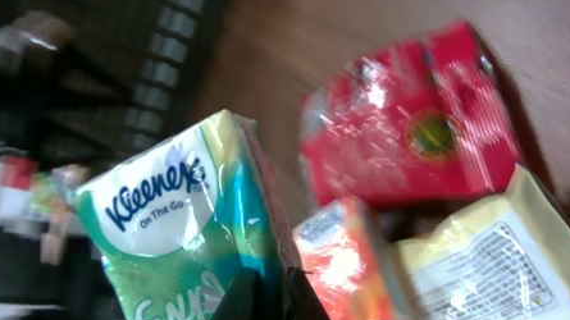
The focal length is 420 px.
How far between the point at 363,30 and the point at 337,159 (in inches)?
4.90

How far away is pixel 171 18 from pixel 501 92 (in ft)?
1.42

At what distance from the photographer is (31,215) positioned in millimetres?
2148

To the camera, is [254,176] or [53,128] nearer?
[254,176]

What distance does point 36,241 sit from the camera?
7.355 feet

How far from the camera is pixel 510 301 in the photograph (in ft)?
0.59

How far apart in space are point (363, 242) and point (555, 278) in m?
0.09

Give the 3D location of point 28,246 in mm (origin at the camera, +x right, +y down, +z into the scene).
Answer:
(-1391, 469, 2228)

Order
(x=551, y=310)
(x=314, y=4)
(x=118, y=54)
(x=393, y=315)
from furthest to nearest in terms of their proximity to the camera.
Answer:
1. (x=118, y=54)
2. (x=314, y=4)
3. (x=393, y=315)
4. (x=551, y=310)

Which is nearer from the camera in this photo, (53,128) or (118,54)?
(53,128)

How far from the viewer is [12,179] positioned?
228.8 centimetres

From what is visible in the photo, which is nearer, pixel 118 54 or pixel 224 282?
pixel 224 282

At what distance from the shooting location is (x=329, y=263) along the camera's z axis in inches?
9.34

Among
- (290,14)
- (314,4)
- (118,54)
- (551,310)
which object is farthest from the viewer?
(118,54)

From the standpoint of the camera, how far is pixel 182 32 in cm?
54.6

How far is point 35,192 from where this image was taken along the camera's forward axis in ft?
6.89

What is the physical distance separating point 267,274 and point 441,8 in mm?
245

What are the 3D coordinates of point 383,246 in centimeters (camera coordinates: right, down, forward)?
(5.5, 4.8, 23.7)

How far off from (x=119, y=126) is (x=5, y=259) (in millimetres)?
2144

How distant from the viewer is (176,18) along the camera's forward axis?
0.53 metres

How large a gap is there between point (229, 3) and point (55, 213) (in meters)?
1.92

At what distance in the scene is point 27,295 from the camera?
2.27m

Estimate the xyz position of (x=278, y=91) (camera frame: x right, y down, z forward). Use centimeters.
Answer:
(-0.7, -6.9, 41.3)
